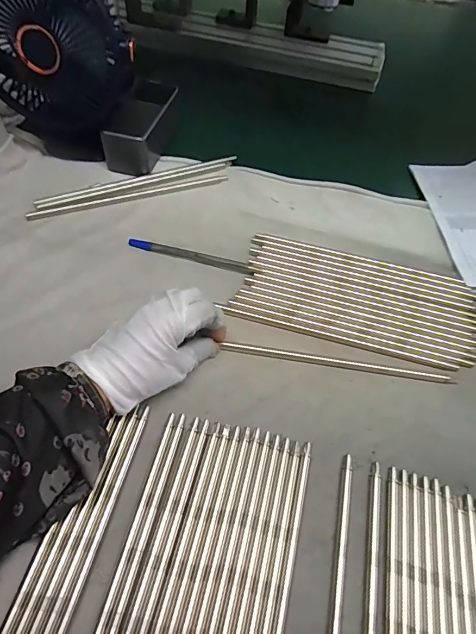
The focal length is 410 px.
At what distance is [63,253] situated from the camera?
421 mm

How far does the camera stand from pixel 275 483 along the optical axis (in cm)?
29.4

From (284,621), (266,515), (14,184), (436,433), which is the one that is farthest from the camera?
(14,184)

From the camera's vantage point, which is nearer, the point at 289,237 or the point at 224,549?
the point at 224,549

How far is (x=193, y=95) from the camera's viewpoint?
621 mm

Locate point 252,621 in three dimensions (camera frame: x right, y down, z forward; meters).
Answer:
(0.009, 0.188, 0.245)

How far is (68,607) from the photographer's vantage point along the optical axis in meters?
0.247

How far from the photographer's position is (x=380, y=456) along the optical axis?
31.1 cm

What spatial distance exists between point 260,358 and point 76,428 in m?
0.161

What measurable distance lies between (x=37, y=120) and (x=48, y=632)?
0.481 meters

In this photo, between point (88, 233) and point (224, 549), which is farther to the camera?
point (88, 233)

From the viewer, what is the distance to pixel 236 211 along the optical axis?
460mm

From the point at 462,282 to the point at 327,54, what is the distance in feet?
1.500

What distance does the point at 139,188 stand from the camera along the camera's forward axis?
18.84 inches

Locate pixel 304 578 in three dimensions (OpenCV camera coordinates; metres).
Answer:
(0.043, 0.171, 0.261)

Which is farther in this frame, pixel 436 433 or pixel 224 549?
pixel 436 433

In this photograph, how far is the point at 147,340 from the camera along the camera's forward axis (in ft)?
0.985

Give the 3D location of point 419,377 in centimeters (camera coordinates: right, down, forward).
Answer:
(15.8, 5.3, 35.3)

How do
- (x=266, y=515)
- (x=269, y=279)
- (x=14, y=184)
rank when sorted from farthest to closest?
1. (x=14, y=184)
2. (x=269, y=279)
3. (x=266, y=515)

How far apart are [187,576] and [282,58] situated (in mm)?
707

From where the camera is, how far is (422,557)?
0.268m

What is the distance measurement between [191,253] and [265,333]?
11.9 centimetres

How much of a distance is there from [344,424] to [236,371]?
99mm
